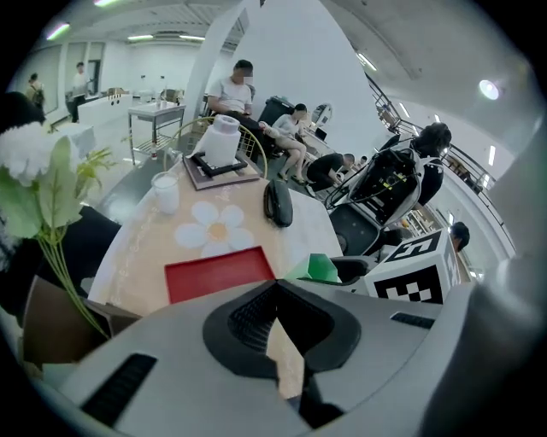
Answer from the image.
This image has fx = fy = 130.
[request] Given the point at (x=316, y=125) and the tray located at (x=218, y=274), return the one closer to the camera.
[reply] the tray located at (x=218, y=274)
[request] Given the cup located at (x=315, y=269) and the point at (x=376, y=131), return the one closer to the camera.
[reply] the cup located at (x=315, y=269)
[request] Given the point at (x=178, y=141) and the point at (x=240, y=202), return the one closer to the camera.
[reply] the point at (x=240, y=202)
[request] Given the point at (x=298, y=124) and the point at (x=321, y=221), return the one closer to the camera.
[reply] the point at (x=321, y=221)
